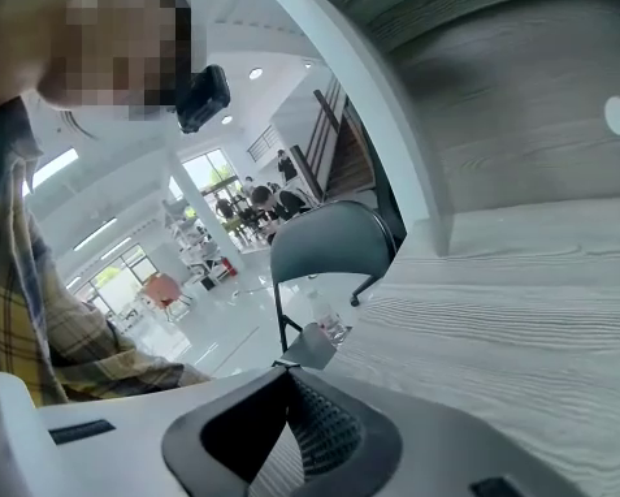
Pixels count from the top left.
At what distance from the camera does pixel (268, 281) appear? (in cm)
250 cm
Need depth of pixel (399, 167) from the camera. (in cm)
33 cm
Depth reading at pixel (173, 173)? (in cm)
285 cm
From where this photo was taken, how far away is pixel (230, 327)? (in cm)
194 cm
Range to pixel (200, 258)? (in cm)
345 cm
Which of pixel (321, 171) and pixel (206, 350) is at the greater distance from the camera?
Pixel (321, 171)
